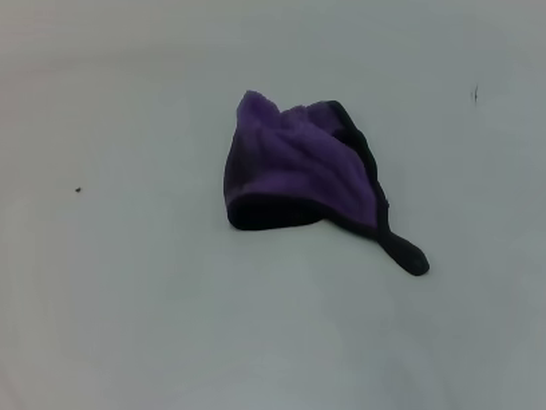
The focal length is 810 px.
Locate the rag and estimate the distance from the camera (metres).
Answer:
[297,168], 0.570 metres

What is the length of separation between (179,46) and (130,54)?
0.04 meters

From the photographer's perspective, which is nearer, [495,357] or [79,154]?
[495,357]

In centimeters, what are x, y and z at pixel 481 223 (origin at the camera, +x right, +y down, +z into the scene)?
(14.6, 1.2, 56.3)

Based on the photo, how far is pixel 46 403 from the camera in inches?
19.71

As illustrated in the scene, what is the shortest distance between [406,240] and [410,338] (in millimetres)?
74

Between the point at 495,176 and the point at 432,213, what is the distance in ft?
0.19

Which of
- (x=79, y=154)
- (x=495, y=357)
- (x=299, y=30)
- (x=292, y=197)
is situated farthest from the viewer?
(x=299, y=30)

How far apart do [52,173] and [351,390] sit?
0.892 ft

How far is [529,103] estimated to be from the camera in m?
0.63

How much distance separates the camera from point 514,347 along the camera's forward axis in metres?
0.51

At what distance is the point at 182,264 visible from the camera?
21.83 inches

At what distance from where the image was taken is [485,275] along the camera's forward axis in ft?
1.76

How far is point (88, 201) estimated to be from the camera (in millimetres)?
589

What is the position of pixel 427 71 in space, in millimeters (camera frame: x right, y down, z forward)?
(123, -106, 651)

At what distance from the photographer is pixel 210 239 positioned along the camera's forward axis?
0.56 meters

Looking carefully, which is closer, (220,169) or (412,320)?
(412,320)

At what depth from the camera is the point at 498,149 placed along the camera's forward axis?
0.60 m
